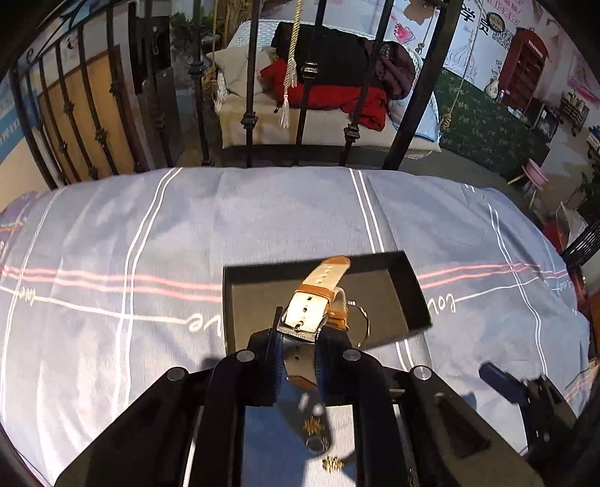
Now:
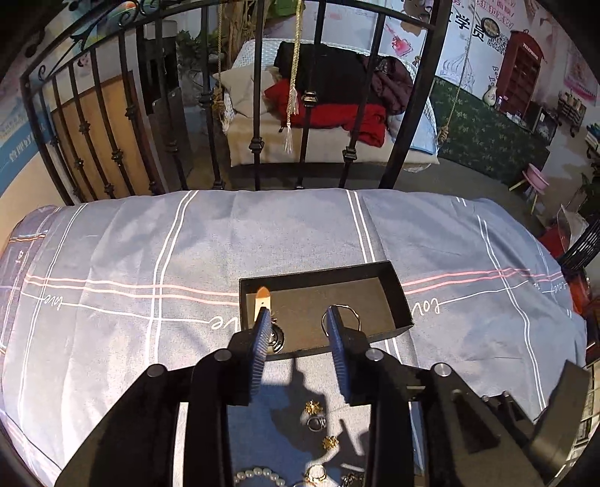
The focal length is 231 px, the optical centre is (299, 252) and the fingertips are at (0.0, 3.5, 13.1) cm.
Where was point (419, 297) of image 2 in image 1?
[433, 292]
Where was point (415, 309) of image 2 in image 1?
[430, 306]
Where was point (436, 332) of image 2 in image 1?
[452, 332]
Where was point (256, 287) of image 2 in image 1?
[244, 278]
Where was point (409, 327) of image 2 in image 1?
[427, 327]
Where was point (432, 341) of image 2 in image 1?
[448, 343]
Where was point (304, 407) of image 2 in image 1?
[302, 426]
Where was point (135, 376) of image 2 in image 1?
[106, 382]
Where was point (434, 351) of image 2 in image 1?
[449, 354]
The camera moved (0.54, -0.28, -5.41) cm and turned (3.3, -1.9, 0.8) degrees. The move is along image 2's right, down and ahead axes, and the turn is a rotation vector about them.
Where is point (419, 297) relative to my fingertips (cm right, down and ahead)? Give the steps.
Match in image 1: (433, 292)
Lens distortion: too large to triangulate
Depth ≈ 30.3 cm
Right of the camera ≈ 17.7 cm
Down from the camera ≈ 6.6 cm
From the fingertips = (right, down, depth) - fingertips = (17.7, 6.6, 30.3) - (0.0, 3.5, 13.1) = (17.7, 3.1, 17.2) cm
Between the fingers? no
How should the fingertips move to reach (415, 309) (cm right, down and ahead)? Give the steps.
Match in image 1: (430, 306)
Lens distortion: too large to triangulate
Depth ≈ 29.2 cm
Right of the camera ≈ 16.5 cm
Down from the camera ≈ 8.1 cm
From the fingertips = (right, down, depth) - fingertips = (16.5, 8.1, 29.2) - (0.0, 3.5, 13.1) = (16.5, 4.6, 16.1) cm
Between the fingers? no
